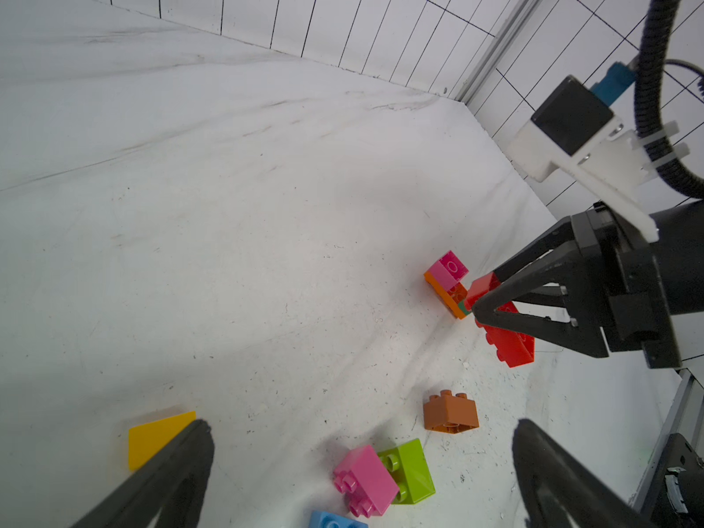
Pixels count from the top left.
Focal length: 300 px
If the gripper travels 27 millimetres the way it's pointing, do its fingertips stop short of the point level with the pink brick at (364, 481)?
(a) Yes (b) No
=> (a) Yes
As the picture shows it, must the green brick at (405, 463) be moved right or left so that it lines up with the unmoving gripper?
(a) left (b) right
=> (a) left
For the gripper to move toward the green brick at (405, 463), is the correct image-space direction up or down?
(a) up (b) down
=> (b) down
